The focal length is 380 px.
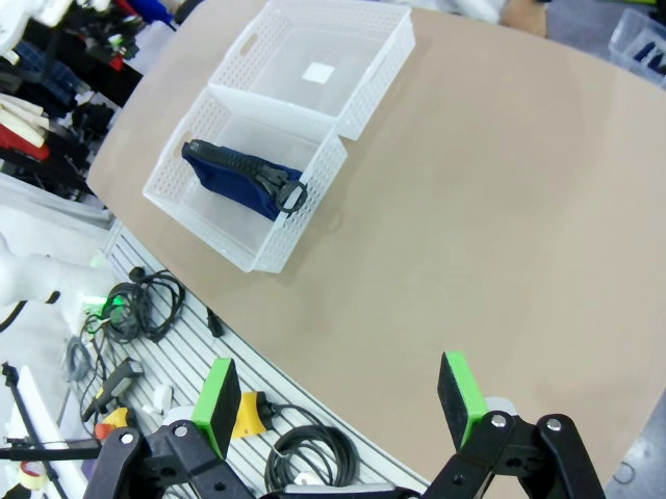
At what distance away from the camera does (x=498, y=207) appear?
41.4cm

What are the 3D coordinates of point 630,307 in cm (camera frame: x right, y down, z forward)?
(32.8, 5.5, 32.4)

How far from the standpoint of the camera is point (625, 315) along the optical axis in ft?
1.06

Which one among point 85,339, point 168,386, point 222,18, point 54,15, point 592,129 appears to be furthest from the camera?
point 85,339

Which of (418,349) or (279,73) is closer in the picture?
(418,349)

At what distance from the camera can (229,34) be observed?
2.360 ft

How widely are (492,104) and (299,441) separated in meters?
0.59

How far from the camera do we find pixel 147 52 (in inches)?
66.35

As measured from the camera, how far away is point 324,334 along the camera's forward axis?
468 millimetres

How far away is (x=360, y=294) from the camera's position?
0.46 meters

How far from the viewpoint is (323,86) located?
22.16 inches

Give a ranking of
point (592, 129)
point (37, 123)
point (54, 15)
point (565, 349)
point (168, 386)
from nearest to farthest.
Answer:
point (565, 349), point (592, 129), point (54, 15), point (168, 386), point (37, 123)

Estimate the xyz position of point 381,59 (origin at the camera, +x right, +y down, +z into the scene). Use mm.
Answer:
(63, -261, 450)

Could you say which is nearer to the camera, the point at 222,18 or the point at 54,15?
the point at 54,15

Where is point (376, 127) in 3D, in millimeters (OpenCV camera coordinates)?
(60, -182, 507)

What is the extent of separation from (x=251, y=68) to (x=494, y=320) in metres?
0.57

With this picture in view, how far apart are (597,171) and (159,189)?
653mm

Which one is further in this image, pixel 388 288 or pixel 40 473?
pixel 40 473

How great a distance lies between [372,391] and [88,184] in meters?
0.86

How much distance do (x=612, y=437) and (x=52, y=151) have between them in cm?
324.4

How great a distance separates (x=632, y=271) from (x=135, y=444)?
1.513 feet

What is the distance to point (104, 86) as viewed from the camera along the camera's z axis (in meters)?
1.54

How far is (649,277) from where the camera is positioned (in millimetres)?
319
